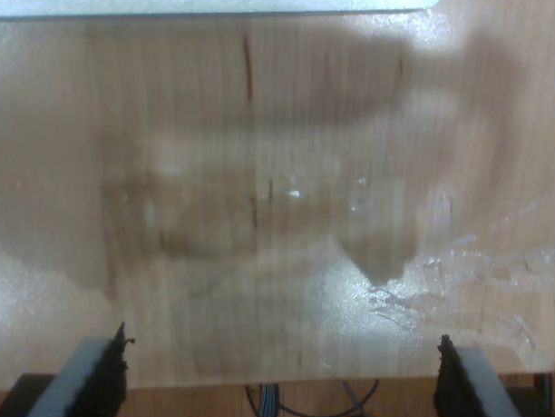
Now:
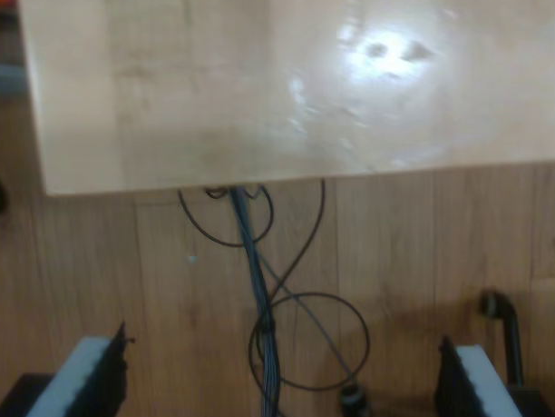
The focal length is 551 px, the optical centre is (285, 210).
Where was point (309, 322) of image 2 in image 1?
hidden
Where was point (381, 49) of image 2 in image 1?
out of view
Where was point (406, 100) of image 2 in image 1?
out of view
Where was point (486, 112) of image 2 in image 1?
out of view
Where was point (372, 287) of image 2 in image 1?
hidden
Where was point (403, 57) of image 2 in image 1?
out of view
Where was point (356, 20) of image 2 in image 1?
out of view
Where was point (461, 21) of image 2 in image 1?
out of view
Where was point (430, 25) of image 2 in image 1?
out of view
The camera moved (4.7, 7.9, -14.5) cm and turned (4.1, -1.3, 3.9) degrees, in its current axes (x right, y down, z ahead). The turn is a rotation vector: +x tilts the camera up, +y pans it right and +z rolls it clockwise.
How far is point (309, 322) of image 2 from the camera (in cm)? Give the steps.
In image 1: hidden, so can't triangulate
Depth ≈ 100.1 cm
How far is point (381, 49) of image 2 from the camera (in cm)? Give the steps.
In image 1: out of view, so can't triangulate
Depth ≈ 30.4 cm
